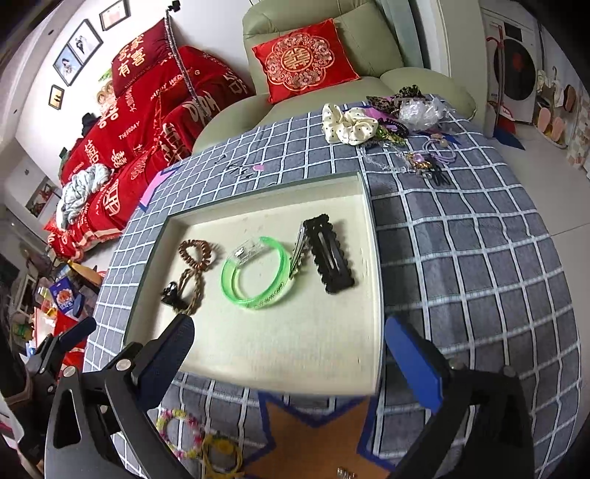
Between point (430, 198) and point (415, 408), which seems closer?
point (415, 408)

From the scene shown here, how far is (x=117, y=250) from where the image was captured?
414 millimetres

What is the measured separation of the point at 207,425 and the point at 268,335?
11.8 centimetres

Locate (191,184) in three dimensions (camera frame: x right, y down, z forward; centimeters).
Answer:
(-19.8, -13.6, 41.6)

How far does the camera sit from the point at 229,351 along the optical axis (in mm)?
202

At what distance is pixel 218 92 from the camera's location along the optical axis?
1.04 metres

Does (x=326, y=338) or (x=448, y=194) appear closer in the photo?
(x=326, y=338)

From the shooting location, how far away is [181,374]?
204 millimetres

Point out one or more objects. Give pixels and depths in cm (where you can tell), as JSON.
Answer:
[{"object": "yellow hair tie", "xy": [223, 455]}, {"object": "black clip", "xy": [330, 258], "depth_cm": 20.9}, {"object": "pink-and-yellow beaded bracelet", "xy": [181, 431]}, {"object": "brown spiral hair tie", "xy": [197, 252]}, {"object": "green bangle", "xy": [254, 273]}, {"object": "cream tray", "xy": [258, 195], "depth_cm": 26.9}]

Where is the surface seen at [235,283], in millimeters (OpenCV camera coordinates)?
(-59, 34, 240)

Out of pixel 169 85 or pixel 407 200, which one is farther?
pixel 169 85

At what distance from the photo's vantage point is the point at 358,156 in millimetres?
286

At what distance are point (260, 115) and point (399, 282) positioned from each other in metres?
0.85

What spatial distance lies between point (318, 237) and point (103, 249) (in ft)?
7.88

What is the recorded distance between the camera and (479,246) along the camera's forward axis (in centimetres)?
16.5

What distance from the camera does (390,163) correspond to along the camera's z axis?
258 millimetres

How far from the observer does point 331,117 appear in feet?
1.01

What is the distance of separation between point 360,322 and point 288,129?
37.5cm
